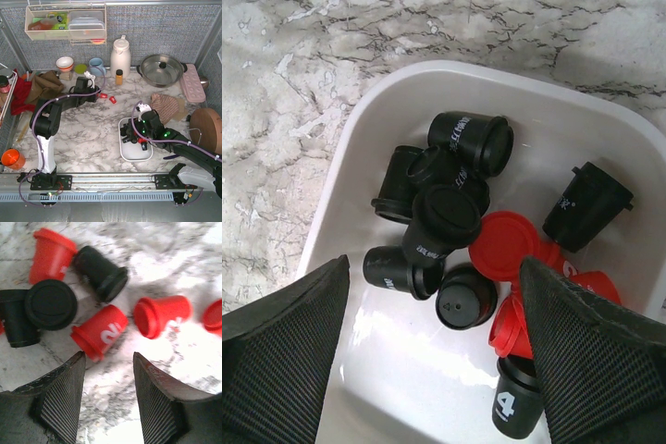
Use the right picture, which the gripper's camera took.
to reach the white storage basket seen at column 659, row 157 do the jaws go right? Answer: yes
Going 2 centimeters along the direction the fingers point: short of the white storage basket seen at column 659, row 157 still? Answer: yes
